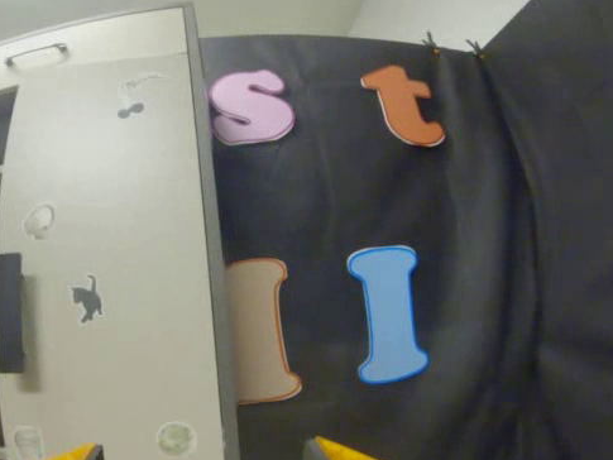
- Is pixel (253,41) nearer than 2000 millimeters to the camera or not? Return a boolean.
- True
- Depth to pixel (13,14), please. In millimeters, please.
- 1429 millimeters
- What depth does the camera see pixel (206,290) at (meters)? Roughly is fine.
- 0.44 meters
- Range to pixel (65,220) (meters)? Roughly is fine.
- 0.43 meters
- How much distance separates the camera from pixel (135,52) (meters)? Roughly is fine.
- 0.56 meters
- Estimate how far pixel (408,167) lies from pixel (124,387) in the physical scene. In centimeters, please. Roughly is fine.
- 82 centimeters
